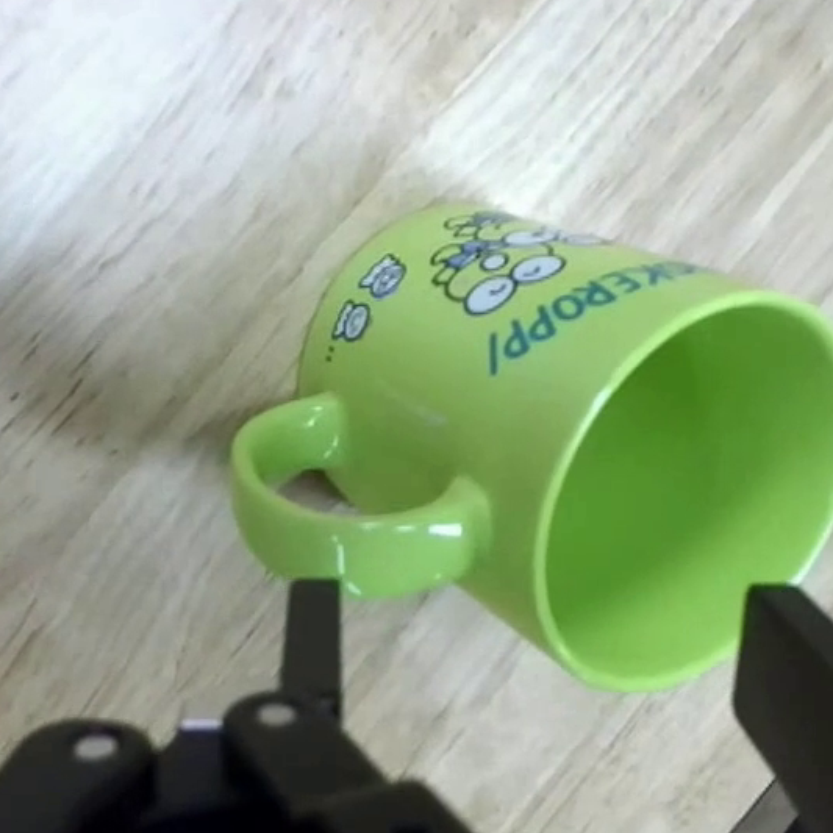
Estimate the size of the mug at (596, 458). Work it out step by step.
Physical span ≈ 12.3 cm
Opposite edges: (301, 356), (823, 538)
Span in pixels = sqrt((823 - 301)^2 + (538 - 356)^2) = 553 px
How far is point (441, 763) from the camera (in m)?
0.366
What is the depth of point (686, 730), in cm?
42.7
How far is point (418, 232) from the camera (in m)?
0.266
